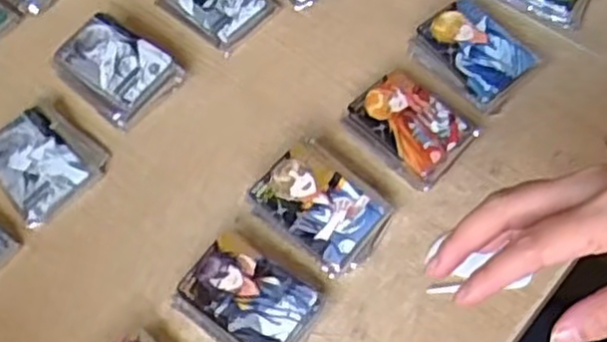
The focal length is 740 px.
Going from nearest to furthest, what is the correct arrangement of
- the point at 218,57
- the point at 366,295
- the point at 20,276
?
1. the point at 366,295
2. the point at 20,276
3. the point at 218,57

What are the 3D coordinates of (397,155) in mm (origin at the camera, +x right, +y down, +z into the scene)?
(70, -12, 550)

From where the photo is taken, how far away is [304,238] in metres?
0.513

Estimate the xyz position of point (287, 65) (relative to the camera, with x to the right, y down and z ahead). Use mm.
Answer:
(-12, -88, 628)

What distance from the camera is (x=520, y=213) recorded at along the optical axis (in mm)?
365

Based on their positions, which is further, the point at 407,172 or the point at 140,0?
the point at 140,0

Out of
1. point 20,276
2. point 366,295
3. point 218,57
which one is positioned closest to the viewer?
point 366,295

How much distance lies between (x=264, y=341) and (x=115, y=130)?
0.225m

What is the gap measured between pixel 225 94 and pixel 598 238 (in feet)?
1.183

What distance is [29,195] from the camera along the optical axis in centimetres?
58.6

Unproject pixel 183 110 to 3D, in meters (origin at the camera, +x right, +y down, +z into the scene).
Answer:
(-0.094, -0.049, 0.620)

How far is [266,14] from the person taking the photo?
25.68 inches

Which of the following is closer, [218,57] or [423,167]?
[423,167]

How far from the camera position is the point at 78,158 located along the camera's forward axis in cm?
59.5

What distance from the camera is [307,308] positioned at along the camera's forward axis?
0.496 metres

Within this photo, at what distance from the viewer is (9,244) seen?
0.570 m

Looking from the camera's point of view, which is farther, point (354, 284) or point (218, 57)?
point (218, 57)

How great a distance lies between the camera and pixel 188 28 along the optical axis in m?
0.650

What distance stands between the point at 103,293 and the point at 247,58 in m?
0.220

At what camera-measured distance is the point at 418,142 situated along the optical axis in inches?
21.36

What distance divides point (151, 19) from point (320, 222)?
0.889 ft

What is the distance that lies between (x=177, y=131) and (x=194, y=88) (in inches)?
1.65

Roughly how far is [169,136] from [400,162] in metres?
0.187
